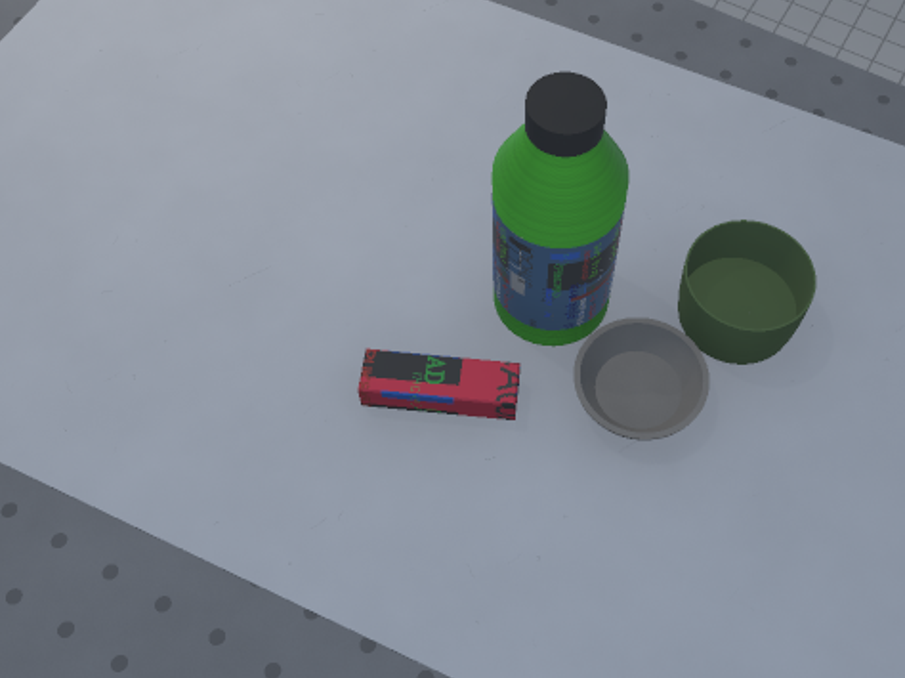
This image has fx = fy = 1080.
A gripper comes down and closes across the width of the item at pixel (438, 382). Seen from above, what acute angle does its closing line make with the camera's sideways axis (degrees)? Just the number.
79
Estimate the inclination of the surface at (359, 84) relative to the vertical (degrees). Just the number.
90
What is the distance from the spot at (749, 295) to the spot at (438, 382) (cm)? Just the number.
15
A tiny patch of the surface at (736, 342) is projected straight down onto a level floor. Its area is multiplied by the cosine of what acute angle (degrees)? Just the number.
88
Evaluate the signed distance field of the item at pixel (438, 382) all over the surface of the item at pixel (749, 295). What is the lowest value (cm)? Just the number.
8
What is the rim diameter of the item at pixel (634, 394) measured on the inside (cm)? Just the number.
5
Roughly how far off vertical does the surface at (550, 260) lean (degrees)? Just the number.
0
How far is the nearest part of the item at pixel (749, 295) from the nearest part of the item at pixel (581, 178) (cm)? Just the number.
3
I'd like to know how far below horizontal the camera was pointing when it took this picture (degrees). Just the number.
61
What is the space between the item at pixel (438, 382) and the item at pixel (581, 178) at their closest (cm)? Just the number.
2
